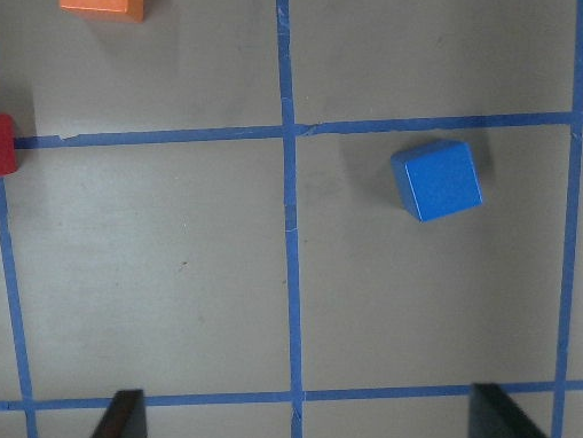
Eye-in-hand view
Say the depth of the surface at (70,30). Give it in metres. 0.415 m
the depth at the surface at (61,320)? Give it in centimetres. 46.6 cm
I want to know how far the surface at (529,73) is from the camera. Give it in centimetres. 43.7 cm
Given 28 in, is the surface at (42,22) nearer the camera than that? Yes
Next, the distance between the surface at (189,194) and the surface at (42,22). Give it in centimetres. 18.1 cm
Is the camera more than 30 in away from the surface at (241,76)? No
